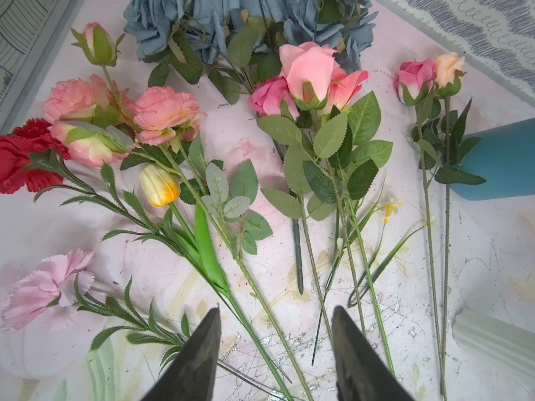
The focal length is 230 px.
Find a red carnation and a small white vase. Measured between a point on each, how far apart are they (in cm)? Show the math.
Red carnation: pixel (5, 150), depth ~ 18.3 cm
Small white vase: pixel (493, 344), depth ~ 30.0 cm
Difference across the image ~ 54.7 cm
Depth difference = 30.0 - 18.3 = 11.7 cm
Distance = sqrt(difference across the image**2 + depth difference**2) = sqrt(54.7**2 + 11.7**2) = 55.9 cm
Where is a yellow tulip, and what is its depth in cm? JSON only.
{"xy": [159, 185], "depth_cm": 23.2}
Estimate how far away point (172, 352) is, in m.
0.247
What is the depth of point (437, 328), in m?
0.337
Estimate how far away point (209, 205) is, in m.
0.247
